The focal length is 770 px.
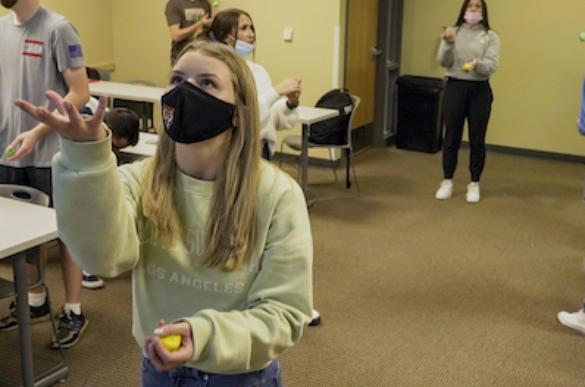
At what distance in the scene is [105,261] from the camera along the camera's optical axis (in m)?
1.36

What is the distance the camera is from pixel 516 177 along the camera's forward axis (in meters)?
7.18

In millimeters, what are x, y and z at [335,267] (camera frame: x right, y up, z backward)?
(268, -455, -4792)

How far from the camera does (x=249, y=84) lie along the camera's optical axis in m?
1.48

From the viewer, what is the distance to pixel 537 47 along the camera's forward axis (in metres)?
7.68

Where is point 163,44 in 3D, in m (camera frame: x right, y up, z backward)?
(-1.34, 1.55, -7.97)

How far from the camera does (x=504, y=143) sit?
8.11m

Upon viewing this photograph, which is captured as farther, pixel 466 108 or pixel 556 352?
pixel 466 108

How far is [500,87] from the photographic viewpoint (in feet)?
26.2

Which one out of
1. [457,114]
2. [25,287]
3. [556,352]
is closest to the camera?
[25,287]

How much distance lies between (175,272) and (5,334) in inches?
103

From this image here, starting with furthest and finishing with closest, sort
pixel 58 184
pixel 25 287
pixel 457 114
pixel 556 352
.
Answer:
pixel 457 114
pixel 556 352
pixel 25 287
pixel 58 184

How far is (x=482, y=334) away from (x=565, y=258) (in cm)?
144

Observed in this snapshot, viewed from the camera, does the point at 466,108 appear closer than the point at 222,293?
No

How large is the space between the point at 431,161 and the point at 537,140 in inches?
45.2

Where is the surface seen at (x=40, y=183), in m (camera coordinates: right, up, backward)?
(-1.17, 0.05, -3.55)

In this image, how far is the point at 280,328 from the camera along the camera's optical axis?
135 centimetres

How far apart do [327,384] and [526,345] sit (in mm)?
1106

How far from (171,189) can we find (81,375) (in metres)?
2.19

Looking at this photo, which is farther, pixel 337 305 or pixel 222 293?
pixel 337 305

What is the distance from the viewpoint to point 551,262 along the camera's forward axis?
197 inches

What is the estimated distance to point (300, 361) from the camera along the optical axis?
358 centimetres

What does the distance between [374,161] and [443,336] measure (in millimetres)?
3910
